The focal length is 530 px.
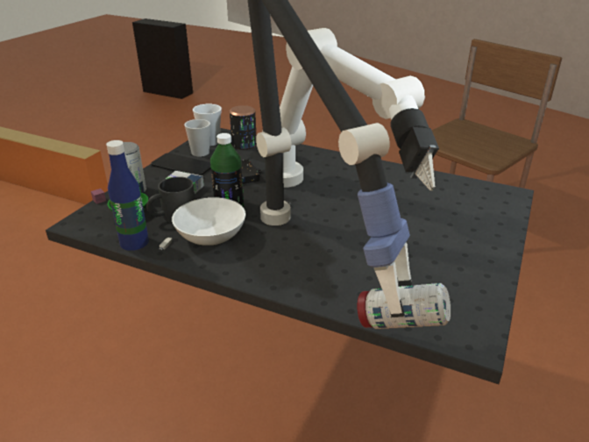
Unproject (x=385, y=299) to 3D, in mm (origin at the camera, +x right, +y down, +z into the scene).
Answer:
(145, 126, 841)

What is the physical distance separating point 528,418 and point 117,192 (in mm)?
1456

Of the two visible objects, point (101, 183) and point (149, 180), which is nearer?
point (149, 180)

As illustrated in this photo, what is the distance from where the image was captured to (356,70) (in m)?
1.089

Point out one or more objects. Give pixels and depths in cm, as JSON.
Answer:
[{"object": "cup", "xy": [210, 118], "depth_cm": 151.6}, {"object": "can", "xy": [243, 127], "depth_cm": 150.7}, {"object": "bottle", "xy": [227, 171], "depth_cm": 118.7}, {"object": "phone", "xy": [181, 164], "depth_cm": 144.8}]

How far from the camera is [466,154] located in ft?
7.514

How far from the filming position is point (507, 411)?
5.614 ft

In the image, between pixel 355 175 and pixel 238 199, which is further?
pixel 355 175

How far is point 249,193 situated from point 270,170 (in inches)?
7.97

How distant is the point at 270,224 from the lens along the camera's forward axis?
1.200 metres

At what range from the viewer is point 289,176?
1.337 meters

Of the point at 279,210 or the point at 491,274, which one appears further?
the point at 279,210

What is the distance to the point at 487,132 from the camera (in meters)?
2.495

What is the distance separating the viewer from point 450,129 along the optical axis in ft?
8.299

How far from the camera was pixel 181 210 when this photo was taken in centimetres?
117.5

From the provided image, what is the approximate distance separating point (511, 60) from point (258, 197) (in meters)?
1.622

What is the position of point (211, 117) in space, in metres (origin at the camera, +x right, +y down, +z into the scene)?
(-0.236, -0.296, 1.514)

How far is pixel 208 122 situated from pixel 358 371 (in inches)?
39.53
